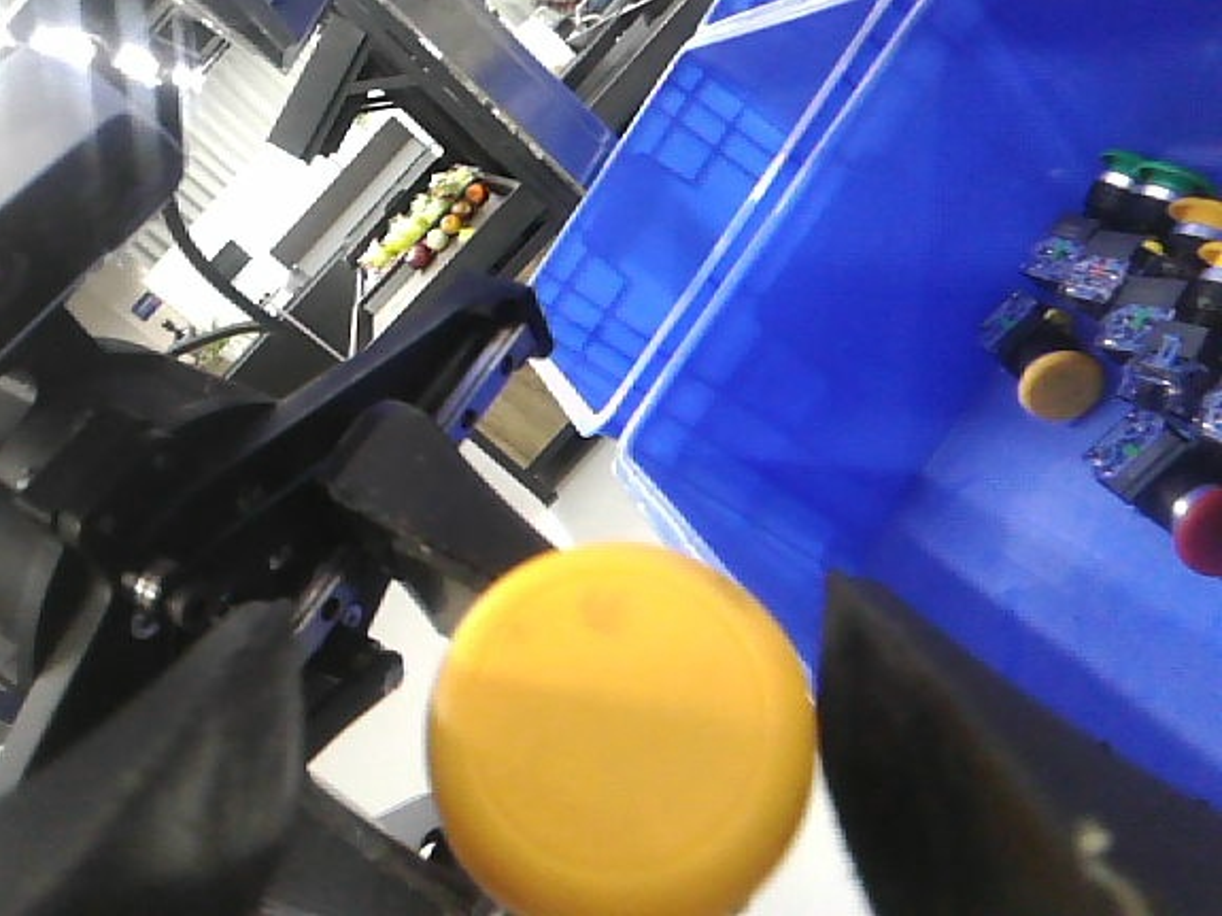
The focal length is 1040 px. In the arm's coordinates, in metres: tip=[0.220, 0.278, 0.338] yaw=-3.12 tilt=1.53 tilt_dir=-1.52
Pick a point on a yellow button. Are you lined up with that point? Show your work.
Yellow button: at (623, 715)
Spot straight below the gripper: (561, 669)
Offset right in the image ≈ 0.011 m
Offset up in the image ≈ -0.017 m
Image right, in the arm's axes = (cos(yaw), sin(yaw)) = (cos(-3.12), sin(-3.12)) = (-1.000, -0.022)
Image up, in the arm's axes = (-sin(yaw), cos(yaw)) = (0.022, -1.000)
Move = offset right · image right + offset up · image up = 0.011 · (-1.000, -0.022) + (-0.017) · (0.022, -1.000) = (-0.011, 0.017) m
New position = tip + move = (0.220, 0.278) + (-0.011, 0.017) = (0.209, 0.295) m
Distance to move = √((-0.011)² + 0.017²) = 0.02025 m
Lined up (within 0.02 m)? 0.02025 ≥ 0.02, so no
